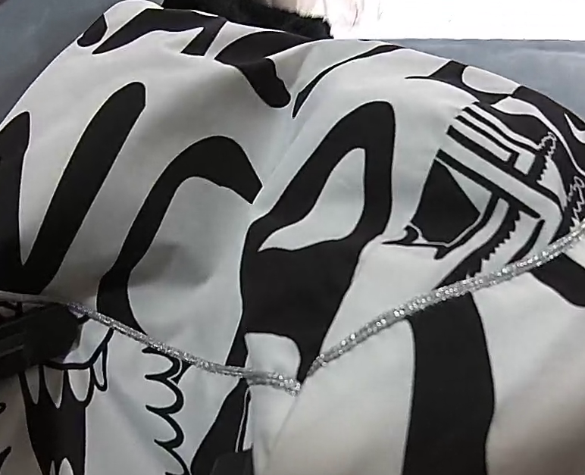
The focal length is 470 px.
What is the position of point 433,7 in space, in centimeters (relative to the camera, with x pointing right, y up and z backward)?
(32.5, 56.8, -99.1)

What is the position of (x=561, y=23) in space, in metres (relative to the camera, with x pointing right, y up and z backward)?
(0.585, 0.506, -0.843)

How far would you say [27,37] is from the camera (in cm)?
53.9

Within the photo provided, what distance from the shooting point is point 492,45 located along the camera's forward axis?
78.3 centimetres

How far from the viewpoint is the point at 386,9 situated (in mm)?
1055

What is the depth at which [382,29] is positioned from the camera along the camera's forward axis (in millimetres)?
1095

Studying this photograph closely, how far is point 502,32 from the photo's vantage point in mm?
939

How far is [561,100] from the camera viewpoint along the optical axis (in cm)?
56.8

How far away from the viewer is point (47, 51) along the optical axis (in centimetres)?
56.2

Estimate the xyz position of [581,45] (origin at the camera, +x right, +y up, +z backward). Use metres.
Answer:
(0.532, 0.385, -0.704)

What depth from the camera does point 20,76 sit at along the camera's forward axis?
541mm

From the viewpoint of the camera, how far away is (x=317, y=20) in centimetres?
92.3
